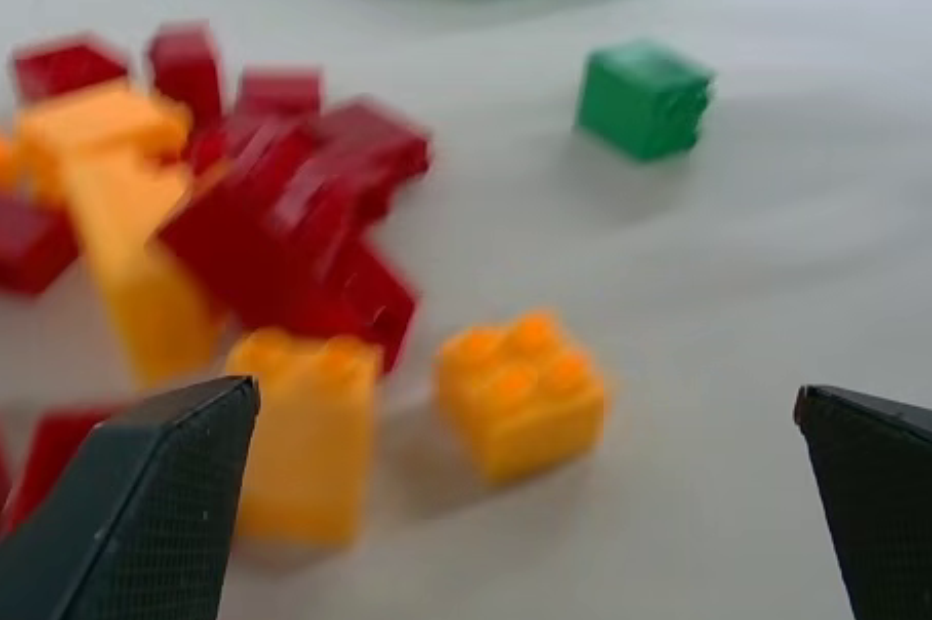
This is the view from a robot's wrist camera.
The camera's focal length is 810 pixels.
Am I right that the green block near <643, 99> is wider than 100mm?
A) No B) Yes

A

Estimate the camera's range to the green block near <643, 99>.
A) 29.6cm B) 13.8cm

A

